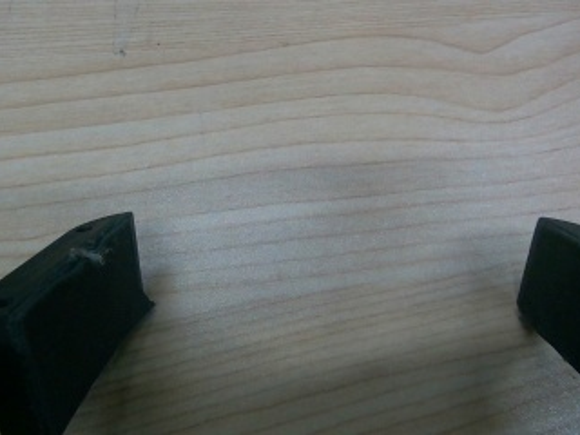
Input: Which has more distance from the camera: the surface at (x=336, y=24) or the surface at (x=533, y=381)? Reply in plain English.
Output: The surface at (x=336, y=24).
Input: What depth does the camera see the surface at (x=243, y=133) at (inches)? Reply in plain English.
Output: Estimated at 4.7in.
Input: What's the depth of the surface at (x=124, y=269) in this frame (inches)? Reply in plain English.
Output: Roughly 3.1in from the viewpoint.
